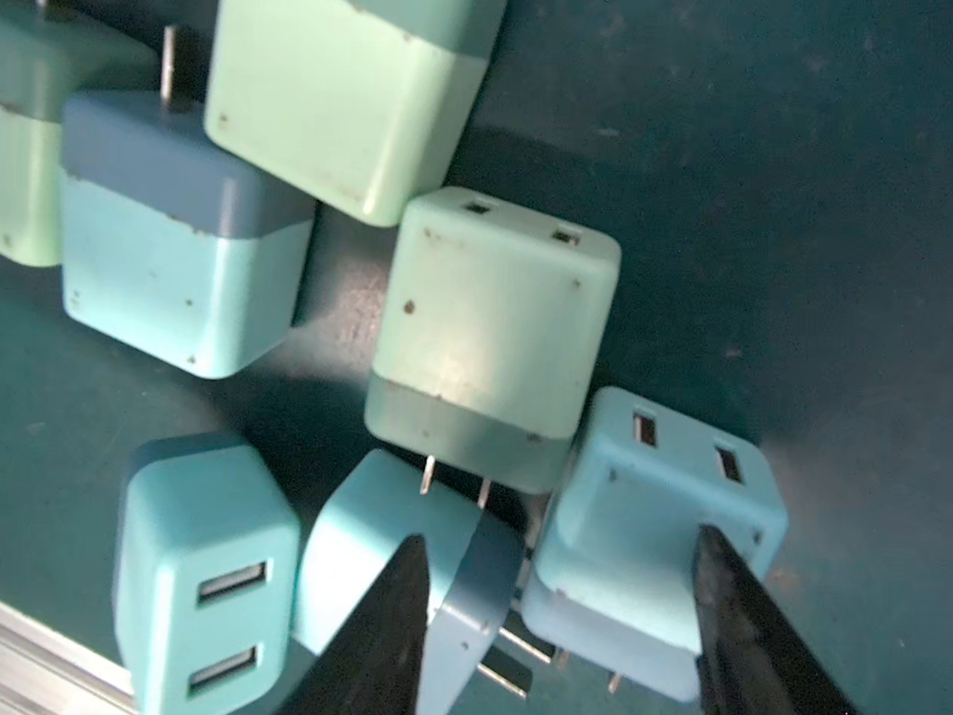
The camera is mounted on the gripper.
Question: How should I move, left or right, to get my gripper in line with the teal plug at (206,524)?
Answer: My answer: left.

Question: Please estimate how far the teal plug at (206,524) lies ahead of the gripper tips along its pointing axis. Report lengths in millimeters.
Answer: Roughly 8 millimeters.

